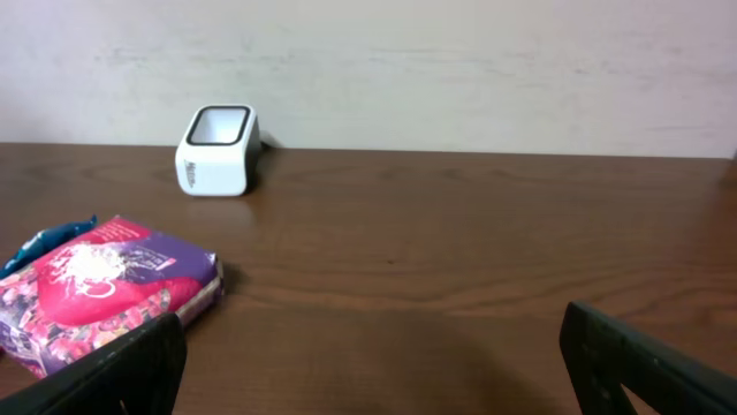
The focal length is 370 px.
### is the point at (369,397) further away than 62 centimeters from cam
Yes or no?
No

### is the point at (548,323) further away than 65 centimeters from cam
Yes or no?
No

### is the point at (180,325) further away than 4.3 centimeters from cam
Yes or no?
Yes

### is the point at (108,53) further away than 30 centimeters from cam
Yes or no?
Yes

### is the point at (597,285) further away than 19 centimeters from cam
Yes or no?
Yes

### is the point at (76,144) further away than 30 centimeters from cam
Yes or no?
Yes

